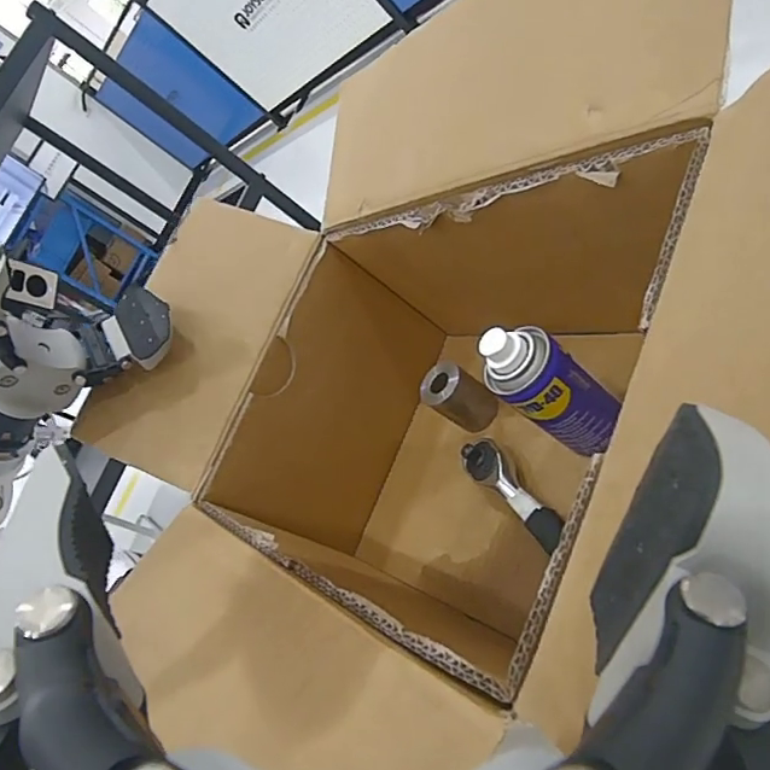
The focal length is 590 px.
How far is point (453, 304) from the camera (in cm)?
48.1
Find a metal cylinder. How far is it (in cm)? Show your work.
Position in the image: (449, 388)
Edges: (426, 374), (494, 418)
Size in pixels = sqrt((494 - 426)^2 + (418 - 374)^2) = 81 px
Physical size ≈ 6.2 cm
Distance from the camera = focal length * physical size / size in pixels = 590 * 6.2 / 81 = 45.2 cm
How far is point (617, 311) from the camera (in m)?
0.38
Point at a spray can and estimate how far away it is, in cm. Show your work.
Position in the image: (530, 371)
Edges: (526, 415), (570, 356)
Size in pixels = sqrt((570 - 526)^2 + (415 - 356)^2) = 74 px
Physical size ≈ 4.1 cm
Distance from the camera = focal length * physical size / size in pixels = 590 * 4.1 / 74 = 32.7 cm
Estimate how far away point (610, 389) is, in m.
0.39
